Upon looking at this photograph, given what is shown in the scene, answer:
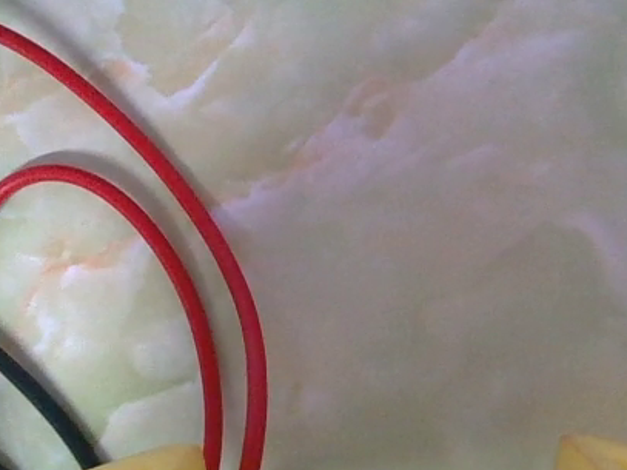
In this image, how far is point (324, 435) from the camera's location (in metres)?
0.11

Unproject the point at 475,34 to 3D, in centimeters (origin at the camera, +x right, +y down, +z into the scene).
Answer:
(2.8, -3.4, 10.0)

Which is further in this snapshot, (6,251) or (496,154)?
(6,251)

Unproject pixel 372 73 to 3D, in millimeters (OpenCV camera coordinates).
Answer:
(10, -28, 105)

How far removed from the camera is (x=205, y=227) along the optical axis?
0.366ft

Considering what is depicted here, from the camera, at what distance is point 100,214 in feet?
0.39

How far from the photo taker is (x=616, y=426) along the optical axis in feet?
0.32

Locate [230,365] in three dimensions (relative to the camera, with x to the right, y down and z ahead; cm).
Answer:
(-1.5, 2.4, 11.3)

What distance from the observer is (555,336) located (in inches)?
3.89

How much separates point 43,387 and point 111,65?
0.209 ft

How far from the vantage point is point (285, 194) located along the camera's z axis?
0.358 feet

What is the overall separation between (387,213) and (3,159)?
0.249ft

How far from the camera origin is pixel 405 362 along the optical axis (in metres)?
0.10

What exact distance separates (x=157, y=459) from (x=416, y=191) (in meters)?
0.06

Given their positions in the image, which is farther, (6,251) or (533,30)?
(6,251)

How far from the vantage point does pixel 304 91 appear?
0.353 ft

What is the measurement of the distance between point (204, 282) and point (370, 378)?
35 millimetres

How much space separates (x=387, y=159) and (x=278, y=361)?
4.2 centimetres

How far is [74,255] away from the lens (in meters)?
0.12
